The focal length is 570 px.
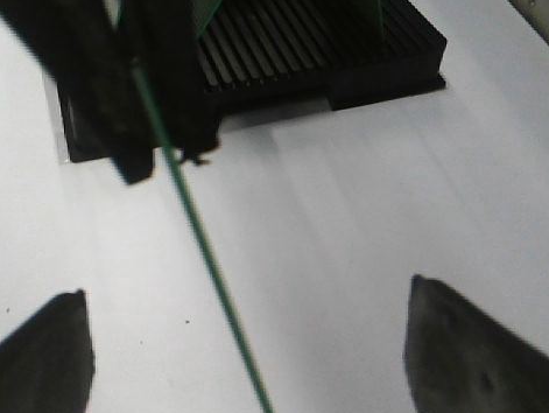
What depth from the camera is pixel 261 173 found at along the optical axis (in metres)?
0.362

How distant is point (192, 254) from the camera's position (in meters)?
0.324

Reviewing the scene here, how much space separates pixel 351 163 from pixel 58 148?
18.6 cm

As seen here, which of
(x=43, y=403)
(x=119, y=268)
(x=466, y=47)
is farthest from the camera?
(x=466, y=47)

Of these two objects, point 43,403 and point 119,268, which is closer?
point 43,403

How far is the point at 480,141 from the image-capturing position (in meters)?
0.405

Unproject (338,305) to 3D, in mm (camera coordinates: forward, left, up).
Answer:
(322, -35, -54)

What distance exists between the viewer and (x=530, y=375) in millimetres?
82

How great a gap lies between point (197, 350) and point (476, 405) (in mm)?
220

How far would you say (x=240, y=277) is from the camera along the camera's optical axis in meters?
0.321

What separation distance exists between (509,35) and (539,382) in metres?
0.451

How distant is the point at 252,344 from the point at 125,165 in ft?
0.726

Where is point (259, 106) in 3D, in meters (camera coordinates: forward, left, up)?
(0.374, 0.010, 0.065)

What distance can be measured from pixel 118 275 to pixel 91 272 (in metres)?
0.014

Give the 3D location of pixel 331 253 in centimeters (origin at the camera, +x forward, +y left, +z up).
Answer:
(33.9, -3.3, -2.7)

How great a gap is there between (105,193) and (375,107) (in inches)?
7.72

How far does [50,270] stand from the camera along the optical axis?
305 mm

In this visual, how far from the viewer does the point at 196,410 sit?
0.921 ft

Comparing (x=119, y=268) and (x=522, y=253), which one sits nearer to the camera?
(x=119, y=268)

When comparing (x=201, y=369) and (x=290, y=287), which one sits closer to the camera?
(x=201, y=369)

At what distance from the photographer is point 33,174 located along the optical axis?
1.094ft

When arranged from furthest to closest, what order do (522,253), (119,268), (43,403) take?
1. (522,253)
2. (119,268)
3. (43,403)

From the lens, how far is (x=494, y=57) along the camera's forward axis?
45.5 centimetres
